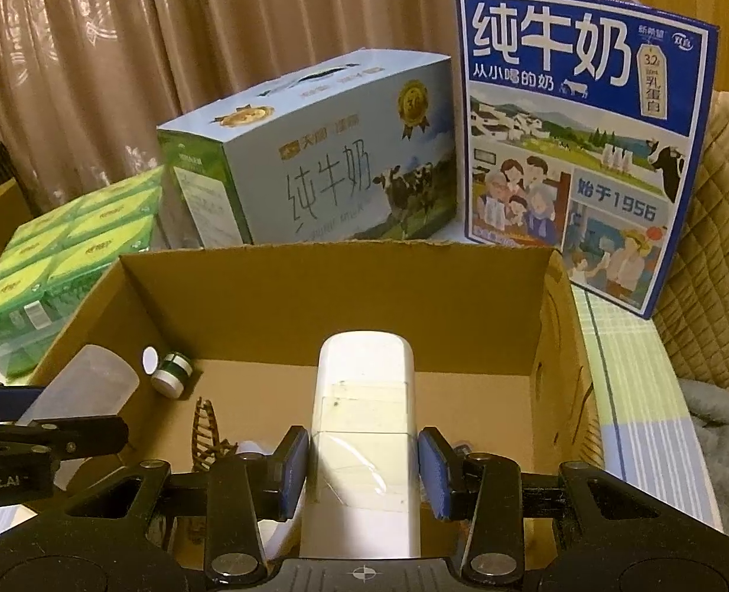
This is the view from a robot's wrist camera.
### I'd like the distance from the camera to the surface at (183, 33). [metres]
Approximately 1.012 m.

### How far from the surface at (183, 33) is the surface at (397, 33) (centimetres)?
59.6 cm

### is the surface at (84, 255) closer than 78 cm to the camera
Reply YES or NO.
YES

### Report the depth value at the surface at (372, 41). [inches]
That's 41.2 in.

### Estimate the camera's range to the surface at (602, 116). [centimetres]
Looks like 29.5 cm.

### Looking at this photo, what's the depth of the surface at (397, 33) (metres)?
Around 1.058 m.

